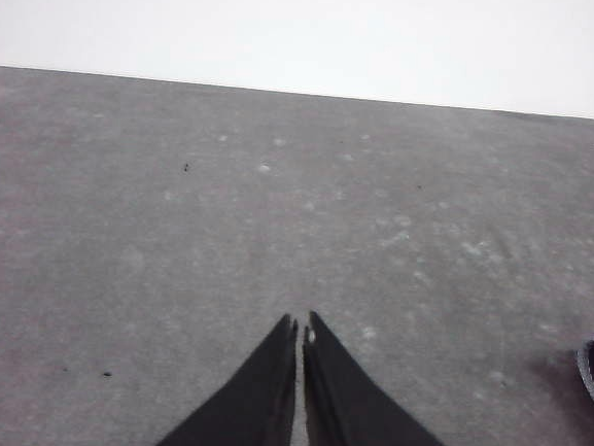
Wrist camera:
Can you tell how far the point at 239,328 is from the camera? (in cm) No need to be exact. That's 29 cm.
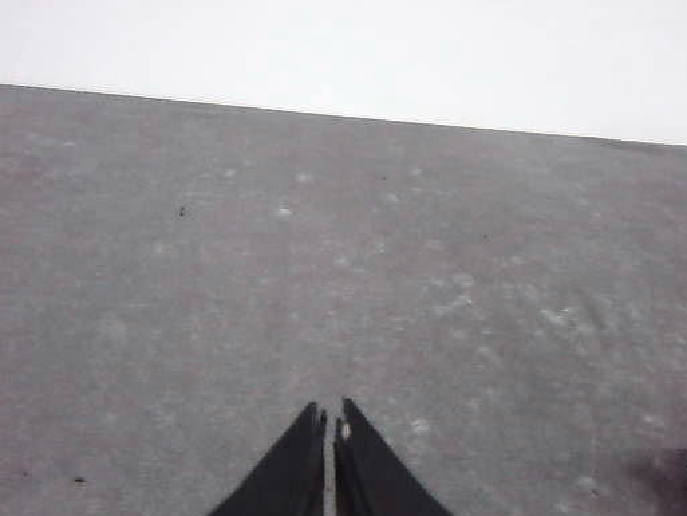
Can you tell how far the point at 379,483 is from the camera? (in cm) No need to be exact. That's 9 cm.
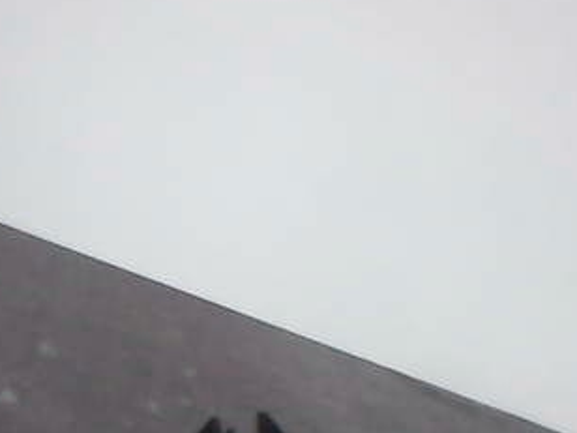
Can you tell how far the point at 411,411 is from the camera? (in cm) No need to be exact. That's 77 cm.
